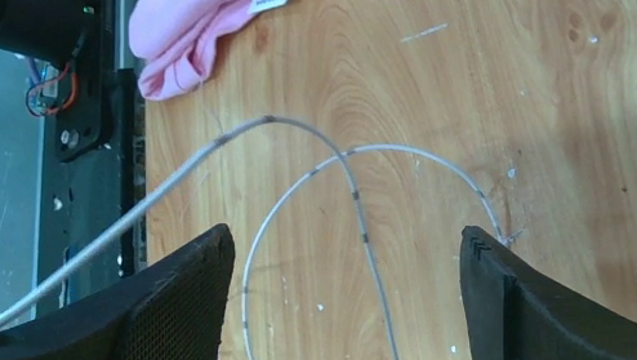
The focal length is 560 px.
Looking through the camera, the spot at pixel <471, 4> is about 208 millimeters away.
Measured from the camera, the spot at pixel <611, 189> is 164 millimeters away.
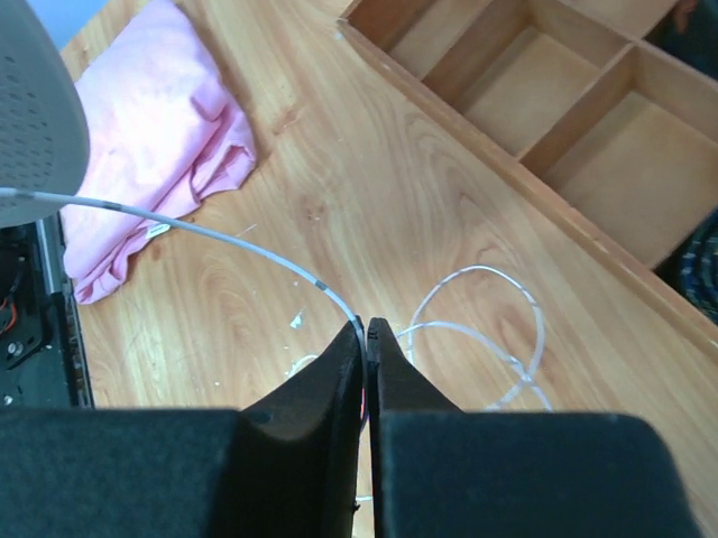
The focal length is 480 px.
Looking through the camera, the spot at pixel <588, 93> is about 242 millimeters away.
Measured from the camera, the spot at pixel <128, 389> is 432 millimeters away.
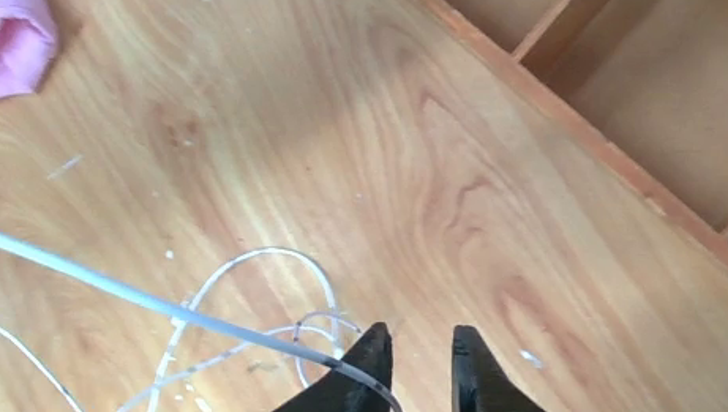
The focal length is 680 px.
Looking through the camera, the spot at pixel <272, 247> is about 302 millimeters away.
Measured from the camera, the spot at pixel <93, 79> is 340 millimeters away.
